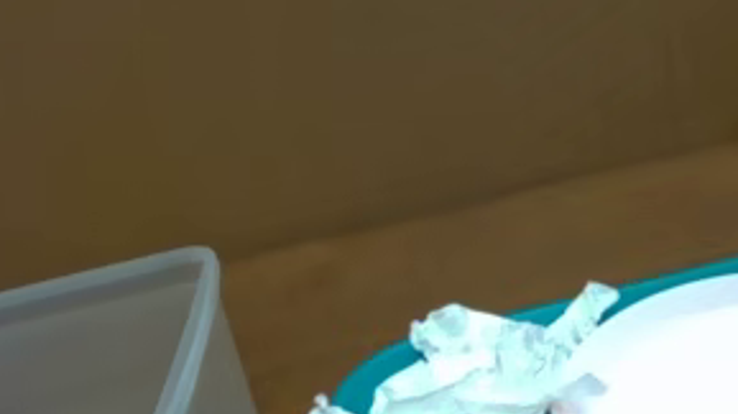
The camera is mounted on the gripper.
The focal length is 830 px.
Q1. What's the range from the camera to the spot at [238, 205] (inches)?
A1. It's 24.4 in away.

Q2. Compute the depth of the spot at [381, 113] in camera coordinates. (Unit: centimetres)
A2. 59.4 cm or so.

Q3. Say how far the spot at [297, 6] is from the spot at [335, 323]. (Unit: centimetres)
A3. It's about 21.1 cm.

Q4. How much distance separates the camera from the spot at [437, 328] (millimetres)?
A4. 403 mm.

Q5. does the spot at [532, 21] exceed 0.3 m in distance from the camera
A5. yes

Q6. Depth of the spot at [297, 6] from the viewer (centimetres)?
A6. 56.8 cm from the camera.

